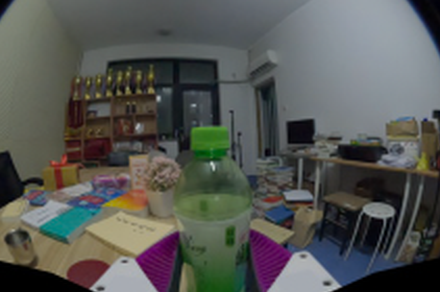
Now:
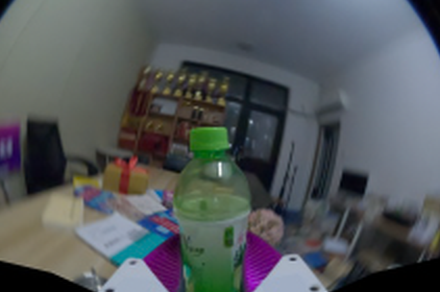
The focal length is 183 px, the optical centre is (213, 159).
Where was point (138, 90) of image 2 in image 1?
[73, 102]
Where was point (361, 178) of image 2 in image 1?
[307, 125]
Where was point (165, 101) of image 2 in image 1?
[99, 104]
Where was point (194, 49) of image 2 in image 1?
[118, 47]
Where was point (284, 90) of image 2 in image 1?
[212, 64]
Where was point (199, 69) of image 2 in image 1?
[124, 66]
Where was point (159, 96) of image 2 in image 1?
[93, 102]
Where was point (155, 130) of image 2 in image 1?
[96, 135]
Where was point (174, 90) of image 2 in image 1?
[105, 92]
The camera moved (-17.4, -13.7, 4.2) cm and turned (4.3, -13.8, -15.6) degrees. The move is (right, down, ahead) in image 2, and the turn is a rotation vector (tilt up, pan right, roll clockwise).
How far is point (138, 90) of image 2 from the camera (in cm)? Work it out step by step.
Same point in image 1: (73, 102)
Lens distortion: too large to triangulate
Depth by eye: about 295.4 cm
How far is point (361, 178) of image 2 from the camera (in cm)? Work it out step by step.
Same point in image 1: (307, 125)
Lens distortion: too large to triangulate
Depth by eye: about 180.0 cm
